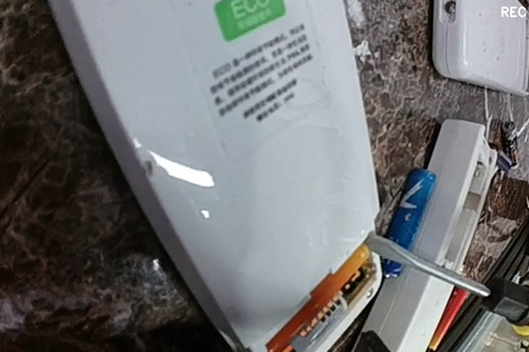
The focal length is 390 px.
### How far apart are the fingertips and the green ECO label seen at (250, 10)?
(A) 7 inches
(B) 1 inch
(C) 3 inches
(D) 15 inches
C

